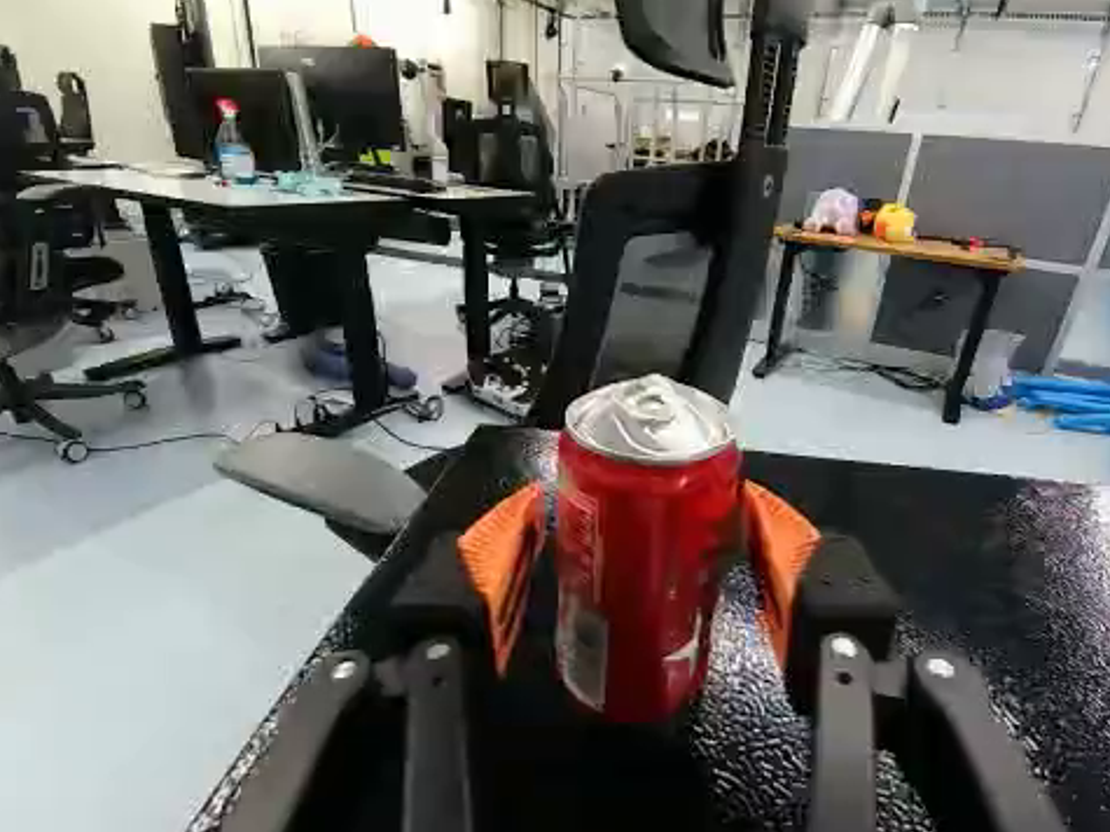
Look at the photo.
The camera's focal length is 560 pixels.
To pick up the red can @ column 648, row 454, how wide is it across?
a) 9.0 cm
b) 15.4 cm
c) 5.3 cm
c
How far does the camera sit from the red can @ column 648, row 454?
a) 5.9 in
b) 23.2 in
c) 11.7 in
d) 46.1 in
a
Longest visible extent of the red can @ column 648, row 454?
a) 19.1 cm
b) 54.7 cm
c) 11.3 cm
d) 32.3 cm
c
